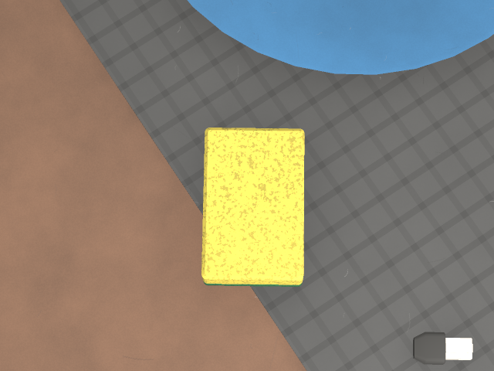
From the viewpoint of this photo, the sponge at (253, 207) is 73.8 cm away.
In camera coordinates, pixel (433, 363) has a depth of 73.5 cm.
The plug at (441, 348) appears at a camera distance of 73.4 cm.
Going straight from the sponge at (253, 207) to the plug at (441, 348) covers 13.1 cm.
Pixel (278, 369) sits 74.6 cm from the camera.
